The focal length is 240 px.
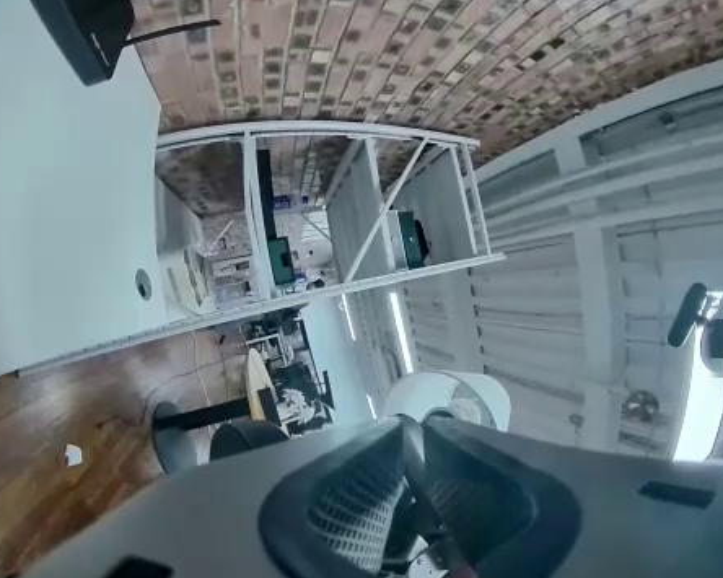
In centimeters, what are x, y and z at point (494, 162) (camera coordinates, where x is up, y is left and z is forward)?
(95.0, -93.5, 151.4)

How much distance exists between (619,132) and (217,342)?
5.112m

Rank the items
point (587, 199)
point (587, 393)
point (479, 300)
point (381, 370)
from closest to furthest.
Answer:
point (587, 199) < point (587, 393) < point (479, 300) < point (381, 370)

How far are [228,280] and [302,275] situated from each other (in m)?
0.620

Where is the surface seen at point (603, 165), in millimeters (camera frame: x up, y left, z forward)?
(769, -1394, 940)

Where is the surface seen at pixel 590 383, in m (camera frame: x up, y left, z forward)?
(-0.728, -1.672, 1.280)

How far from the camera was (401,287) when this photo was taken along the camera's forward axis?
470.5 centimetres

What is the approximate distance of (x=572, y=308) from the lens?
170.8 cm

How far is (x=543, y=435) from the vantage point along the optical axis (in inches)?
84.32

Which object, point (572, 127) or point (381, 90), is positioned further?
point (572, 127)

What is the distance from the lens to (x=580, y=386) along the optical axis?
1678 millimetres

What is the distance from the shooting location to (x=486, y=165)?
1580mm

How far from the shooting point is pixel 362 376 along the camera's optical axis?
5.050 metres

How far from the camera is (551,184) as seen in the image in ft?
4.275

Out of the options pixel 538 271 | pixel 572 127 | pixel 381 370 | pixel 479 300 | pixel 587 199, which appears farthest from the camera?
pixel 381 370

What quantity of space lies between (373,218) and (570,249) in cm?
182.4

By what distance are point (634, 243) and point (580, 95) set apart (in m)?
1.222

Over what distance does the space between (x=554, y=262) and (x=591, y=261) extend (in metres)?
0.697

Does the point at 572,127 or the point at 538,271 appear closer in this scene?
the point at 572,127

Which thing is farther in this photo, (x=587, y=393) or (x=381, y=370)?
(x=381, y=370)

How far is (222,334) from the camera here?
3.838 m

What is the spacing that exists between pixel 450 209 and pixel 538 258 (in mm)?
1418

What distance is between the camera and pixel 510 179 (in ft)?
6.441
